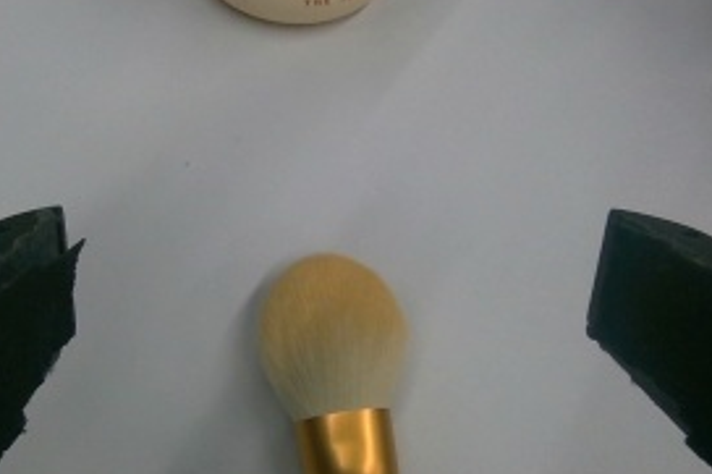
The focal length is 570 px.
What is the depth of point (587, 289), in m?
0.21
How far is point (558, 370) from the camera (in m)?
0.20
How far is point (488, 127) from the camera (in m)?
0.25
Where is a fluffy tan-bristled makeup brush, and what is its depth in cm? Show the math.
Location: (331, 318)
Opposite edges: (270, 381), (396, 381)
Span in the image = 396 - 270 = 126 px
Actual span: about 3.8 cm
Distance from the camera = focal length * actual span / span in the image = 570 * 3.8 / 126 = 17.2 cm
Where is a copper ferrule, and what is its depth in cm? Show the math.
Location: (346, 446)
Opposite edges: (305, 466), (394, 456)
Span in the image = sqrt((394 - 305)^2 + (466 - 456)^2) = 90 px
Actual span: about 2.6 cm
Distance from the camera = focal length * actual span / span in the image = 570 * 2.6 / 90 = 16.5 cm
